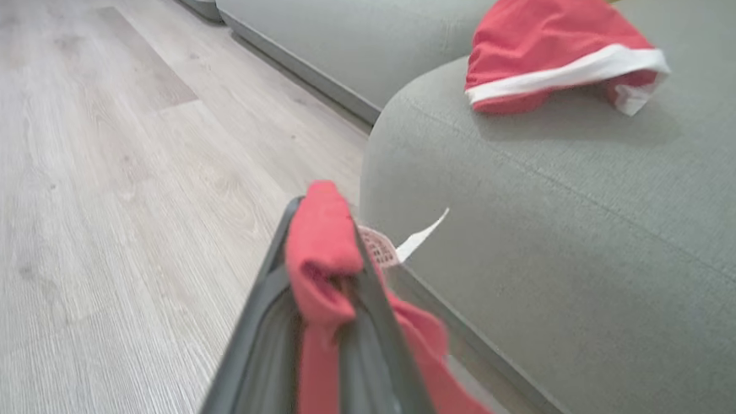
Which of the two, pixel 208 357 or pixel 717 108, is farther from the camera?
pixel 208 357

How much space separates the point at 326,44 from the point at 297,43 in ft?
0.518

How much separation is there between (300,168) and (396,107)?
46.6 centimetres

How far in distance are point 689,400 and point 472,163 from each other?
0.272 metres

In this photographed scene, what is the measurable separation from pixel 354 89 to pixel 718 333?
81.8 centimetres

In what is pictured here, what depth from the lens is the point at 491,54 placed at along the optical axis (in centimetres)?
42.5

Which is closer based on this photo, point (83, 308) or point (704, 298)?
point (704, 298)

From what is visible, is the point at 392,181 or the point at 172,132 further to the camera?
the point at 172,132

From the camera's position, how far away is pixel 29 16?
1.764 metres

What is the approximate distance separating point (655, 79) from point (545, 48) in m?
0.114

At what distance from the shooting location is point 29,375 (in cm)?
57.5

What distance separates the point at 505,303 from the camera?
482 mm

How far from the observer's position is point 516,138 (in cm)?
44.8

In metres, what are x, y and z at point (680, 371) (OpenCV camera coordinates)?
(0.253, 0.133, 0.365)

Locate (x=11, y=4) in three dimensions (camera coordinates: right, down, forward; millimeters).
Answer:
(-1933, -1087, 1903)

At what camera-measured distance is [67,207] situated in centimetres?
83.0

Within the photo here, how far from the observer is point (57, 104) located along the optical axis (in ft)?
3.751

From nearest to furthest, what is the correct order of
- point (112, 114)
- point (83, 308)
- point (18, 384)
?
point (18, 384) < point (83, 308) < point (112, 114)

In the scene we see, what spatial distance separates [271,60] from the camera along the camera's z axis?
1.423m

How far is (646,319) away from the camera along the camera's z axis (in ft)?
1.219

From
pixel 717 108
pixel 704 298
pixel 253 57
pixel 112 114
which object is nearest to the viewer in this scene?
pixel 704 298

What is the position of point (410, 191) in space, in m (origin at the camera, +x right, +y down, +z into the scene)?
(0.053, -0.021, 0.540)

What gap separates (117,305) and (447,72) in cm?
64.4
